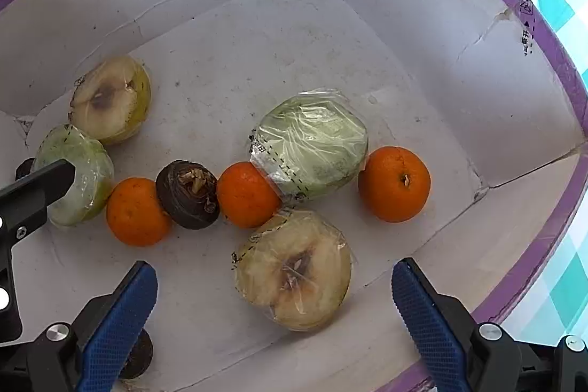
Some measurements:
Query: Distance between the fruit at pixel <292, 267> and the round orange at pixel <248, 200> please
In cm, please. No need to be exact.
Result: Around 4 centimeters
Query: Before I do anything, I need to know how wide the round orange at pixel <248, 200> is. In cm, please. No need to be exact.
Result: Around 4 centimeters
Query: Is the fruit at pixel <292, 267>'s width under 3 centimeters? Write 1 for yes and 0 for no.
Result: 0
